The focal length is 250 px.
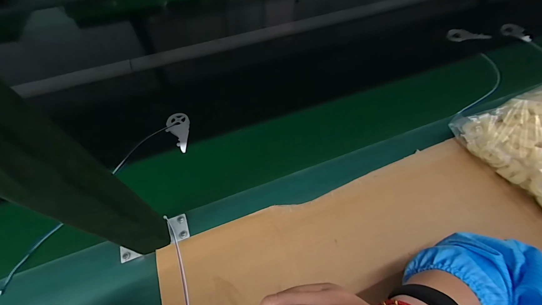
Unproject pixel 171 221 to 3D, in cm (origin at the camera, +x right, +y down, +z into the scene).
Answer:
(-15.8, 10.9, 38.7)

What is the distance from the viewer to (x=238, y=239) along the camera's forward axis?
1.207 feet

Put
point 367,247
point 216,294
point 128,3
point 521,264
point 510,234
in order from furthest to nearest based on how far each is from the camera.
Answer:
1. point 128,3
2. point 510,234
3. point 367,247
4. point 216,294
5. point 521,264

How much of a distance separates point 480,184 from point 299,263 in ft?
1.126

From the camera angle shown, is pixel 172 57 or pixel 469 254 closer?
pixel 469 254

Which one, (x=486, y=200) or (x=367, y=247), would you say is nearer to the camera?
(x=367, y=247)

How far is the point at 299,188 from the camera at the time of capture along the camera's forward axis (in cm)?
40.6

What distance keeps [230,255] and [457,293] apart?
266 millimetres

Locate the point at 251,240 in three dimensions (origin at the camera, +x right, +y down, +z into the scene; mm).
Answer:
(-30, 131, 365)

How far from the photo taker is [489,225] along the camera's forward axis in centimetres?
40.9

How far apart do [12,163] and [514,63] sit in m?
0.955

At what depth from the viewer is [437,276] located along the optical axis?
0.245 meters

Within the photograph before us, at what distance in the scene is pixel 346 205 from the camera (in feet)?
1.296

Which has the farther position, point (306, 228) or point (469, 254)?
point (306, 228)

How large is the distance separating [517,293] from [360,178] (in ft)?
0.745

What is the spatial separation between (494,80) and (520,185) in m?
0.285

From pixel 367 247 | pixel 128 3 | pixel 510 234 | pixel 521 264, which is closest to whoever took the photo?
pixel 521 264

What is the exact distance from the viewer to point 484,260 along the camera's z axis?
9.77 inches

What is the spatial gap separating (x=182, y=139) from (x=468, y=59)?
749mm

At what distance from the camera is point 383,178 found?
0.423 metres

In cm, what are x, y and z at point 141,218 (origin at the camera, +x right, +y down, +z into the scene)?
(-15.4, 7.9, 29.0)

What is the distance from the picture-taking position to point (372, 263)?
35.2 cm

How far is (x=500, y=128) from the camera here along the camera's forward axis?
401mm
